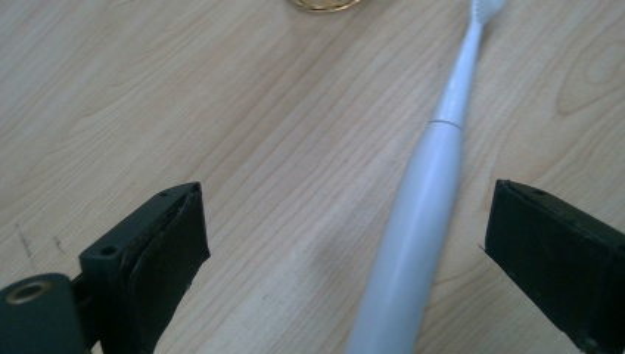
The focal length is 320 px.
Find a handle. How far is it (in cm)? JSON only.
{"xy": [413, 244], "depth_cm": 12.8}
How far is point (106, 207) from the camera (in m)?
0.201
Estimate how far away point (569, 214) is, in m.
0.071
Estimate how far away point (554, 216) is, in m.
0.072
